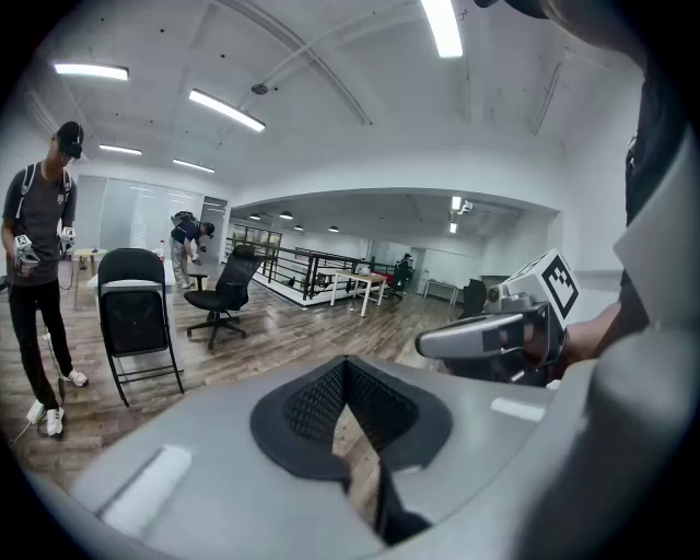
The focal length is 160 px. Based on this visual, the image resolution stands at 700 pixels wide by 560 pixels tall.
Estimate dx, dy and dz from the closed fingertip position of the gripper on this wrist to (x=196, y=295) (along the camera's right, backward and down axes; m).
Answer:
(-1.612, -1.302, 0.135)

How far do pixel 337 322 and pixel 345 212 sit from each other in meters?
3.766

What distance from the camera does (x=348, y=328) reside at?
2491mm

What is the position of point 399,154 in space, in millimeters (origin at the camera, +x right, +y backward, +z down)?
(765, -1997, -1777)

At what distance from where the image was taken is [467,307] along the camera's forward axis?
2.285 meters

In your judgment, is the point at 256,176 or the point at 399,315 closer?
the point at 399,315

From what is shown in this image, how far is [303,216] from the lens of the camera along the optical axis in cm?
510.4

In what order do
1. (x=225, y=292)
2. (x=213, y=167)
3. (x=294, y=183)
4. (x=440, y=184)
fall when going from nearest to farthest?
(x=225, y=292)
(x=440, y=184)
(x=294, y=183)
(x=213, y=167)

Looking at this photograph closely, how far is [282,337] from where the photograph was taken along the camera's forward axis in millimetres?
1910

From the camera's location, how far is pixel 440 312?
14.268 feet

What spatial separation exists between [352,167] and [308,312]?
255.3cm

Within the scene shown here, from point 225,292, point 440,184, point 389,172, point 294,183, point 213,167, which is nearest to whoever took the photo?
point 225,292

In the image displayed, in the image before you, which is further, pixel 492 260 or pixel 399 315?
pixel 492 260

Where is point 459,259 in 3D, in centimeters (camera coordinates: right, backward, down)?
(364.3, -470.5, -59.7)

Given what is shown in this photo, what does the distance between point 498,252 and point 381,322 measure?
159.68 inches

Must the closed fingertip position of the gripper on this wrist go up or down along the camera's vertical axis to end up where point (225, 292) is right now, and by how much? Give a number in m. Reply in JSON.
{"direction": "down", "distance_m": 0.102}

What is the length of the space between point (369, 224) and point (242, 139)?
4.161 meters

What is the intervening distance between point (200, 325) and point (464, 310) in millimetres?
3707

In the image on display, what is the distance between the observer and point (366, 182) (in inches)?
90.10

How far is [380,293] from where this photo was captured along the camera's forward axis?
4.119 m

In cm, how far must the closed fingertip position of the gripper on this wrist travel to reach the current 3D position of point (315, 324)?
245.4

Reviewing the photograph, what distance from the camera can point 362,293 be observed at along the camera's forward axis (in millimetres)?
4694

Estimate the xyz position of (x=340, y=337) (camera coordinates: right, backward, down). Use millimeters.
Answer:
(-78, -2191, 810)

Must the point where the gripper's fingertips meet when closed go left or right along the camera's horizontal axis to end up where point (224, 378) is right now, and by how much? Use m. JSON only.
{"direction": "left", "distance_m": 1.019}

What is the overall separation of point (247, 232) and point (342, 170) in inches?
143.74

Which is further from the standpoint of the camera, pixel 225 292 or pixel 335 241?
pixel 335 241

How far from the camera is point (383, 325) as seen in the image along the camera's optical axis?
9.340 feet
